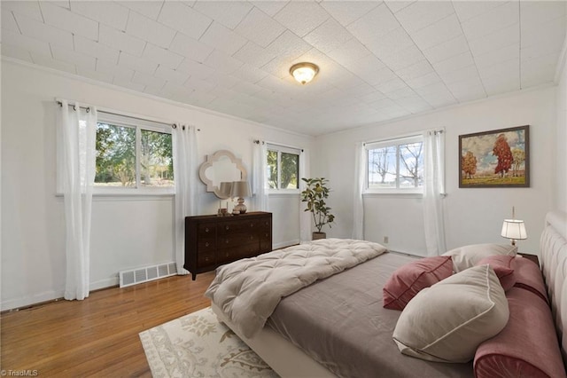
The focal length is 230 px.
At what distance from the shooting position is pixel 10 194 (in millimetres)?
2338

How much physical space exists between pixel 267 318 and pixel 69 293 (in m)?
2.54

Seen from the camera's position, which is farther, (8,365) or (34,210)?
(34,210)

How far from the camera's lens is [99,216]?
2.84 m

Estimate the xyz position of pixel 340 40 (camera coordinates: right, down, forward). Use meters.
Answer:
(0.49, -1.28, 1.99)

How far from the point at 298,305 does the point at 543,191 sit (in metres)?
3.60

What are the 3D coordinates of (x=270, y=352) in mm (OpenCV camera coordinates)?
(-82, 1042, 1472)

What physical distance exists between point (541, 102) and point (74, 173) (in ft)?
18.6

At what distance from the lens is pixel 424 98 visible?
3258mm

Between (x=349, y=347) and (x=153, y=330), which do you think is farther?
(x=153, y=330)

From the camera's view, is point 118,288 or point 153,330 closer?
point 153,330

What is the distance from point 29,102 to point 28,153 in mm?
541

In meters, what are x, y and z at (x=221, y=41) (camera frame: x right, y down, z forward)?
(-0.55, -1.29, 2.02)

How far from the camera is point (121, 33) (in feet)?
6.34

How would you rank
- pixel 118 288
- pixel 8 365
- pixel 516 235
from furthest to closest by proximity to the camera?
pixel 118 288 → pixel 516 235 → pixel 8 365

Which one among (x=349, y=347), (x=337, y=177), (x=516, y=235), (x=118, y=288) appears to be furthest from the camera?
(x=337, y=177)

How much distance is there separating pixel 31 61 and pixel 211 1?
2.21 m

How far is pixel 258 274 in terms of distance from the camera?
1.71 metres

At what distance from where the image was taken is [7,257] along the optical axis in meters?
2.32

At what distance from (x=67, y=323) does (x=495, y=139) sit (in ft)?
17.7

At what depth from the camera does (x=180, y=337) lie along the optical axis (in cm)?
191

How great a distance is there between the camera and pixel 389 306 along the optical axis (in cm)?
128

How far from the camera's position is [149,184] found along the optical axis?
3.29 meters
